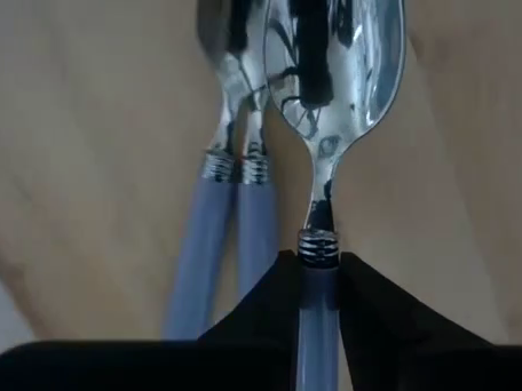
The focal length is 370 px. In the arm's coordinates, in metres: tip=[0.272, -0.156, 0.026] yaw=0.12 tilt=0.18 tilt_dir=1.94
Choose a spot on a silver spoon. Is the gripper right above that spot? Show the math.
Silver spoon: at (335, 69)
Where the gripper would land: (325, 274)
Gap right in the picture ≈ 0.002 m
Gap up in the picture ≈ 0.055 m
Picture right, in the arm's axes = (cos(yaw), sin(yaw)) = (cos(0.12), sin(0.12)) = (0.993, 0.120)
Picture up, in the arm's axes = (-sin(yaw), cos(yaw)) = (-0.120, 0.993)
Move = gap right * picture right + gap up * picture up = 0.002 * (0.993, 0.120) + 0.055 * (-0.120, 0.993) = (-0.005, 0.055) m
Target = tip + move = (0.272, -0.156) + (-0.005, 0.055) = (0.267, -0.101) m
Distance to move = sqrt((-0.005)^2 + 0.055^2) = 0.055 m
Lined up (within 0.02 m)? 0.055 >= 0.02, so no
